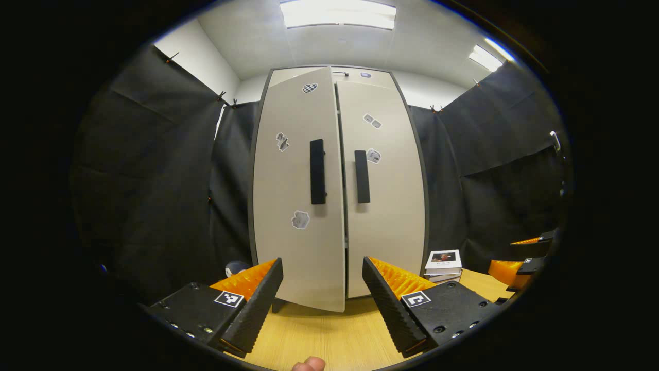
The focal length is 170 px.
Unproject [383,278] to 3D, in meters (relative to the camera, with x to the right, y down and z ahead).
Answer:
(0.041, 0.078, 0.101)

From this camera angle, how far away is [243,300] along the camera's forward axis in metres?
0.063

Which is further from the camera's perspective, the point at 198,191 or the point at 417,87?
the point at 417,87

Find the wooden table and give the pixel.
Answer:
[318,335]

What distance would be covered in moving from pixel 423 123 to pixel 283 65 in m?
2.046

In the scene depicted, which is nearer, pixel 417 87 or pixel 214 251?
pixel 214 251

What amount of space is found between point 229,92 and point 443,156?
247.4 centimetres

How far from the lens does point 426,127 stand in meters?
0.846

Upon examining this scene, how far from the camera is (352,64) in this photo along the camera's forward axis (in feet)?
5.382

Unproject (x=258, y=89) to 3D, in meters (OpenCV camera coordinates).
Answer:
(-0.915, -1.442, 1.648)

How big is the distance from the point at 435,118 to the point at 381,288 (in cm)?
118.6

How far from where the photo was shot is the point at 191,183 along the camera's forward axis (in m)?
0.648

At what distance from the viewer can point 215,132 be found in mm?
891

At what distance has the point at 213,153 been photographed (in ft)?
2.906

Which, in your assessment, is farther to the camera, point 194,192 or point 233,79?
point 233,79

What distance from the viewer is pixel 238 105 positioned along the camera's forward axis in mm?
1011

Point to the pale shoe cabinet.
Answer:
[381, 206]

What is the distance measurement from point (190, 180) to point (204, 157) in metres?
0.209

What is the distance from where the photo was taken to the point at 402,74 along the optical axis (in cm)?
159.2
